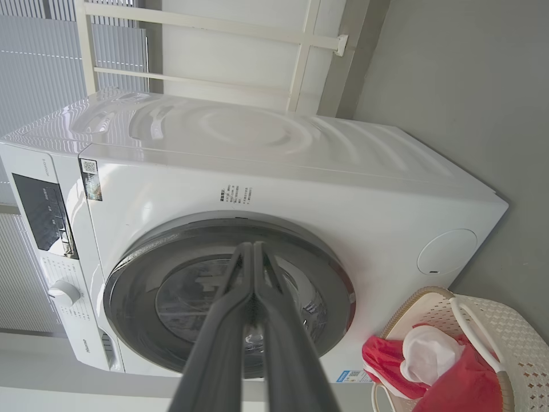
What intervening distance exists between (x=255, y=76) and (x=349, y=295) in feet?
3.50

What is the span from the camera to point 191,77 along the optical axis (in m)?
1.22

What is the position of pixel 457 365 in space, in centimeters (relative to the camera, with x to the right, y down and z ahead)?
(29.9, 26.0, 46.5)

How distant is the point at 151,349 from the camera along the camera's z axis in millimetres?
520

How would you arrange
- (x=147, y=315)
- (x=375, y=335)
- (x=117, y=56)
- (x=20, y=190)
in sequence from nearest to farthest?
(x=20, y=190), (x=147, y=315), (x=375, y=335), (x=117, y=56)

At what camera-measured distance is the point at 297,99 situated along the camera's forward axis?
4.142 feet

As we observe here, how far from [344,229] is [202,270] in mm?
244

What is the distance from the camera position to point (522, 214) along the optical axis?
1.714 feet

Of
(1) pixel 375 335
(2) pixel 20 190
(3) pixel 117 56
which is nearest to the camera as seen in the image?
(2) pixel 20 190

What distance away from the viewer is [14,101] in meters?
1.15

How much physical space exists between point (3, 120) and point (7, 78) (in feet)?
0.66

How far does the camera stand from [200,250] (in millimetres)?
427

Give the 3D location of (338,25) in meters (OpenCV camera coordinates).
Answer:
(0.246, -0.706, 1.182)

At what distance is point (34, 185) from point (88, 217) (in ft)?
0.30

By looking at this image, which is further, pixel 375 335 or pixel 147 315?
pixel 375 335

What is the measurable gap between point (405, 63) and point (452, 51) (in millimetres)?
237

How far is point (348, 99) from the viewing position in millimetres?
1285

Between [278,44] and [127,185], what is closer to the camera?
[127,185]

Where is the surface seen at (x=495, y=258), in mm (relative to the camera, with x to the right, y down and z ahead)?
(410, 100, 554)

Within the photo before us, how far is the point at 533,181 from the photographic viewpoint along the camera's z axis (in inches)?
20.35

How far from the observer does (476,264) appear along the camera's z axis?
1.911ft

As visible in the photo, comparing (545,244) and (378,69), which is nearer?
(545,244)

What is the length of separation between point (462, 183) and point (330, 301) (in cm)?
31.8
